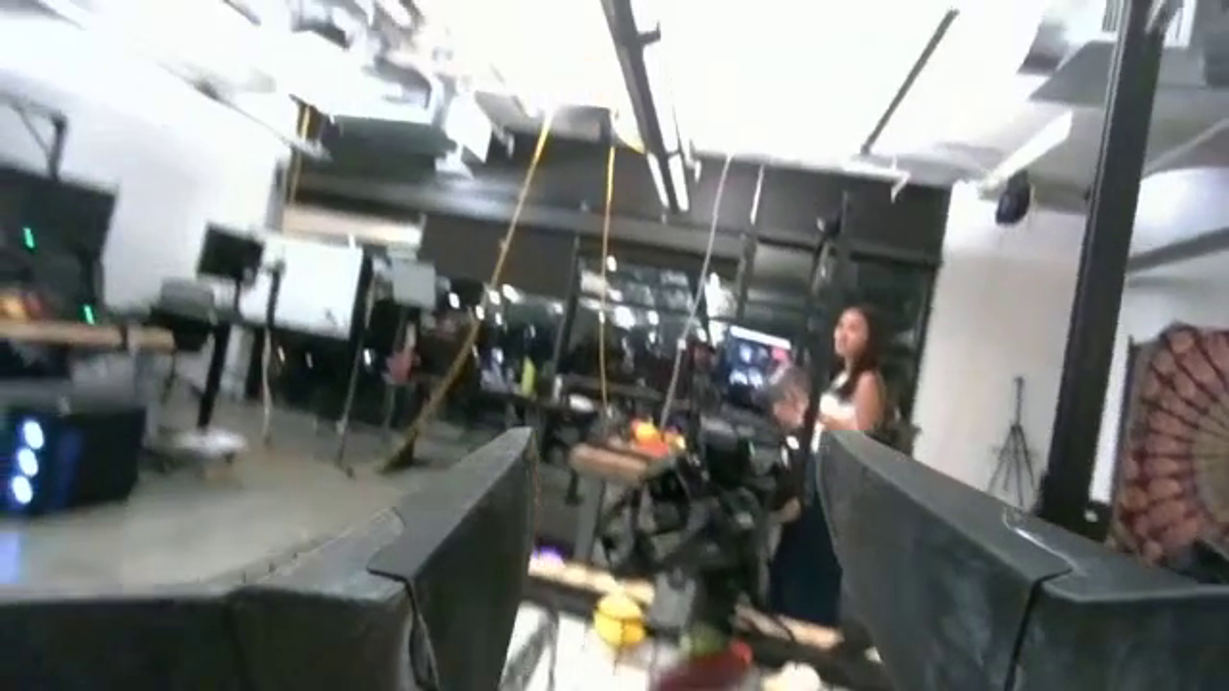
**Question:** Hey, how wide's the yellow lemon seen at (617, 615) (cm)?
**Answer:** ~6.0 cm

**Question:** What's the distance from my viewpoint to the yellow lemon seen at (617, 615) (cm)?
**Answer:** ~74.0 cm

